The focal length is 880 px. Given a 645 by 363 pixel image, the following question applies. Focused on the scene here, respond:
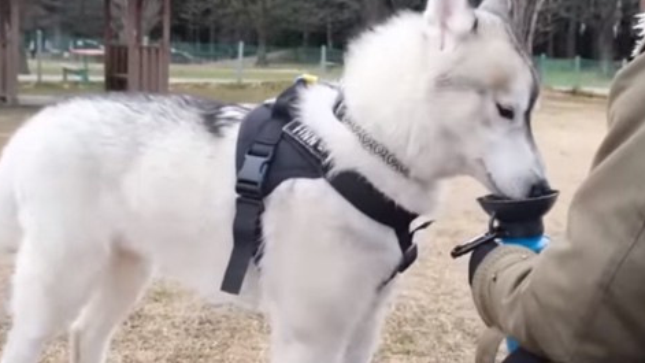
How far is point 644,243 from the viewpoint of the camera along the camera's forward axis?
45.1 inches

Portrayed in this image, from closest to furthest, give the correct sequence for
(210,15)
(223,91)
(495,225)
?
1. (495,225)
2. (223,91)
3. (210,15)

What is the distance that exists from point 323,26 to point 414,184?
34397 millimetres

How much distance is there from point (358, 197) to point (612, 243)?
126cm

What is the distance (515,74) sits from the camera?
2.31m

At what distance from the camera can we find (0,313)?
4064 millimetres

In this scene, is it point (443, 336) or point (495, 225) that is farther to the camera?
point (443, 336)

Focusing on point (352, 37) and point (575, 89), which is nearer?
point (352, 37)

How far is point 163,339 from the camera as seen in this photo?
12.7ft

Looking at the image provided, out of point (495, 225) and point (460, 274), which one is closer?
point (495, 225)

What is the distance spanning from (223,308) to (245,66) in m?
26.4

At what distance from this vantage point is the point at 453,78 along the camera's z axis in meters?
2.28

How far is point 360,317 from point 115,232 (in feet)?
2.85

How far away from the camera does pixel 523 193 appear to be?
2.26 metres

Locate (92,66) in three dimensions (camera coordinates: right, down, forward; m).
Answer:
(-6.95, -3.47, 26.55)

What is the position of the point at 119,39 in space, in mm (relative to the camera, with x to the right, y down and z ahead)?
(-5196, -3652, 22532)

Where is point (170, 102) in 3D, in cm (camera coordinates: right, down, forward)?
(-51, -26, 293)

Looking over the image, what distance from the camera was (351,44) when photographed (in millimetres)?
2663

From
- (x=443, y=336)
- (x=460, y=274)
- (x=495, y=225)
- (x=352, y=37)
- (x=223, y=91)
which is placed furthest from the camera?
(x=223, y=91)

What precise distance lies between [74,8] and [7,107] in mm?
20139

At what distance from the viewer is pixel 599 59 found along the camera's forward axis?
36.1 metres

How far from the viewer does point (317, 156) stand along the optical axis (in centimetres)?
245

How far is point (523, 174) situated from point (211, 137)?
977 mm
